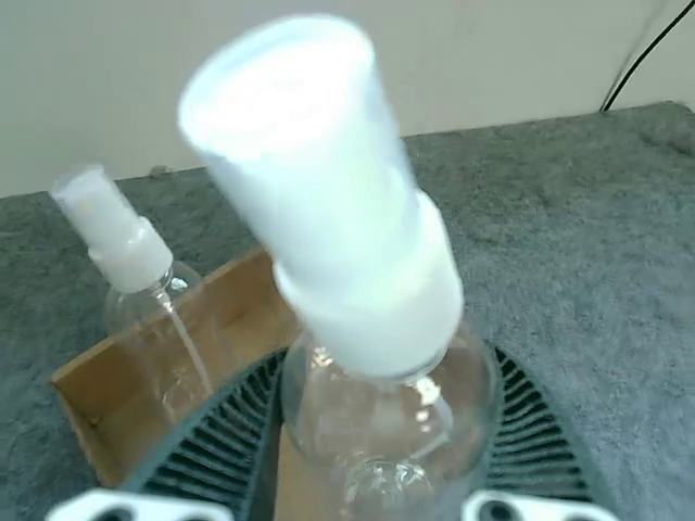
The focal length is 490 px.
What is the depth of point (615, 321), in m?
0.295
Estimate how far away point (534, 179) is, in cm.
38.2
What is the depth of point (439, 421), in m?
0.099
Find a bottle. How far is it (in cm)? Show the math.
Position in the image: (160, 317)
Edge pixels: (104, 309), (181, 262)
Size in pixels = √((181 − 104)² + (309 − 262)²) = 90 px
Real size ≈ 3.4 cm
Distance = focal length × real size / size in pixels = 490 × 3.4 / 90 = 18.5 cm
